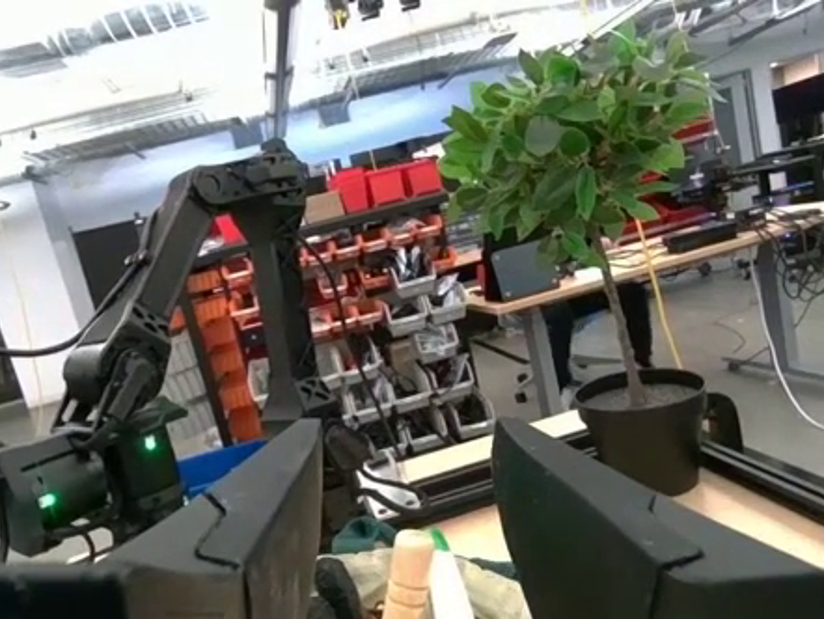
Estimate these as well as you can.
**How far to the left or right of where the gripper is pointing is the potted plant at (556,146) in centimetres?**
Right by 15.0 cm

**Still short of the potted plant at (556,146) after the jaws advance 90 cm straight ahead?**
Nope

